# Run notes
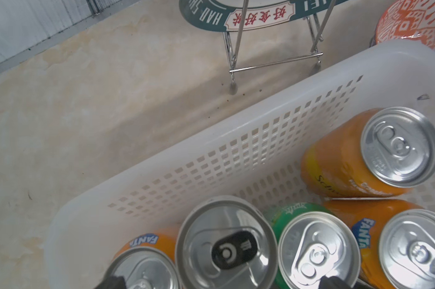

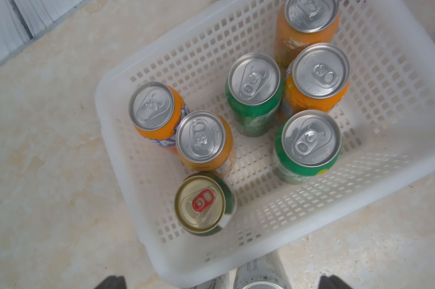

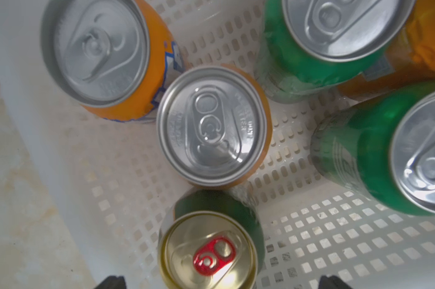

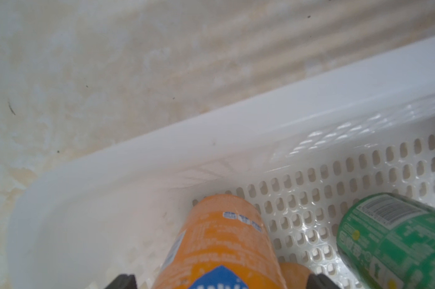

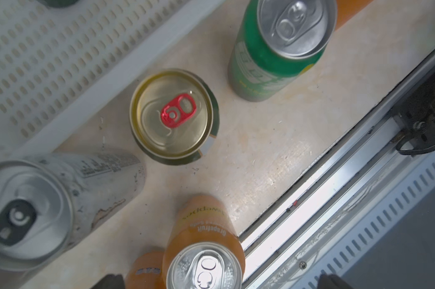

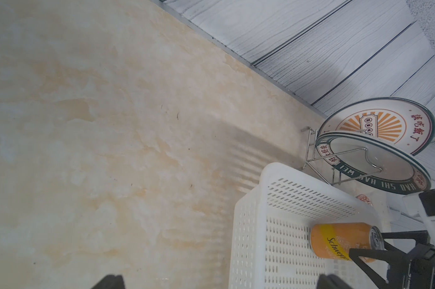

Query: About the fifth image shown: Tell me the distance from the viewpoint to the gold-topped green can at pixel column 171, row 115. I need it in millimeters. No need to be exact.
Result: I'd estimate 135 millimetres.
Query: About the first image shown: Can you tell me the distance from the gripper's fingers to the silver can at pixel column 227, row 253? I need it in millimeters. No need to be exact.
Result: 17 millimetres.
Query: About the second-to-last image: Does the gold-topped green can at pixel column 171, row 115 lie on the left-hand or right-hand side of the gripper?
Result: Confirmed: left.
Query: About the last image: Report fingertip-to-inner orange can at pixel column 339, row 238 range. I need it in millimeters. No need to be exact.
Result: I'd put it at 376 millimetres.
